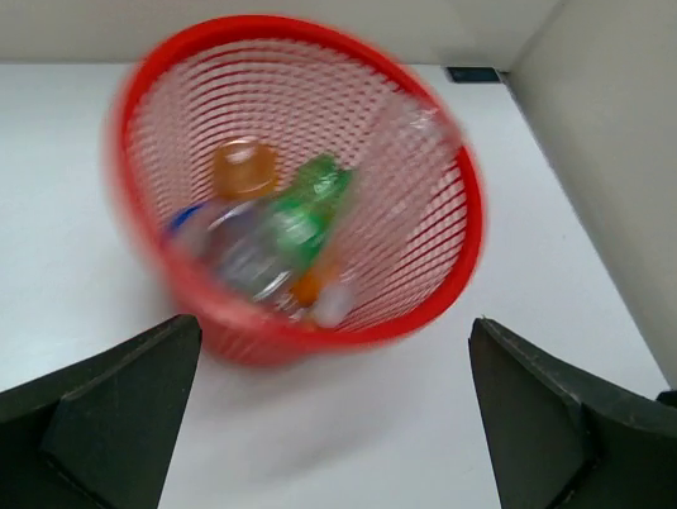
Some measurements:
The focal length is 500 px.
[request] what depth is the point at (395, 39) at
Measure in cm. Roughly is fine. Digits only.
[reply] 70
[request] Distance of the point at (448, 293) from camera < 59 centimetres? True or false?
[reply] True
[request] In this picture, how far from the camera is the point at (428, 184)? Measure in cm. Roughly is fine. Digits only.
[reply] 40
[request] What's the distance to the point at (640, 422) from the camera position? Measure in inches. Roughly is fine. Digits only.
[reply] 3
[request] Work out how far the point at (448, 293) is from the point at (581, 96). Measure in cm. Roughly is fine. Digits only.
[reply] 58
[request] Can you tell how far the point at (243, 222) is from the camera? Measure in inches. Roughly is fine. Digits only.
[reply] 16
